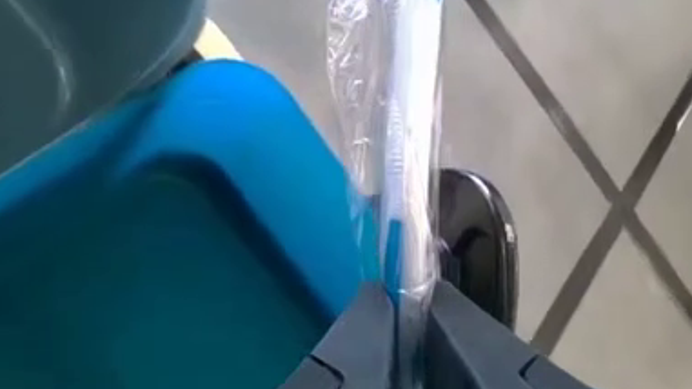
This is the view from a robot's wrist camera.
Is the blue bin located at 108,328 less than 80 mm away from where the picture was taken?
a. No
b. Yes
a
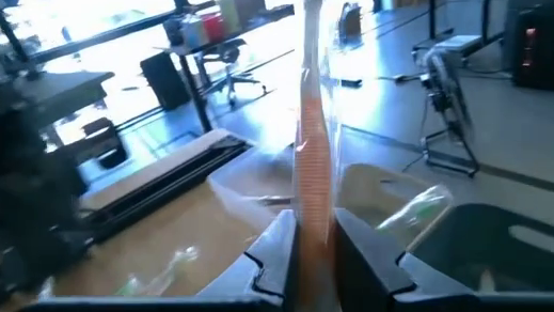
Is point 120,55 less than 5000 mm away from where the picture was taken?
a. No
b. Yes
b
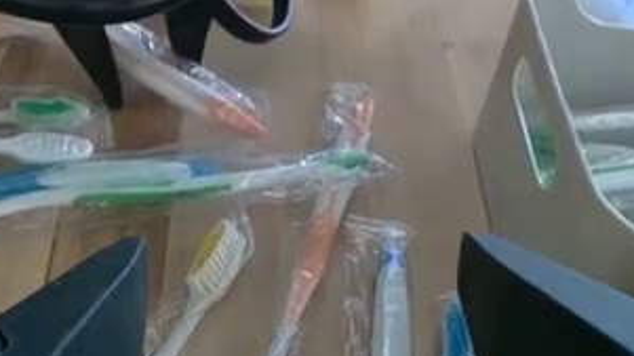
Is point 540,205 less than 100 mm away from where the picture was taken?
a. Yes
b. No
b
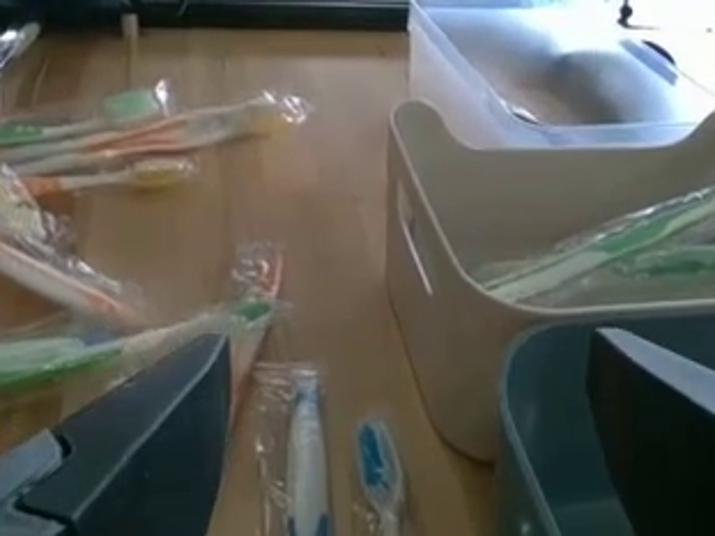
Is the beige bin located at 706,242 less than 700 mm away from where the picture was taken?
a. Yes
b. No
a
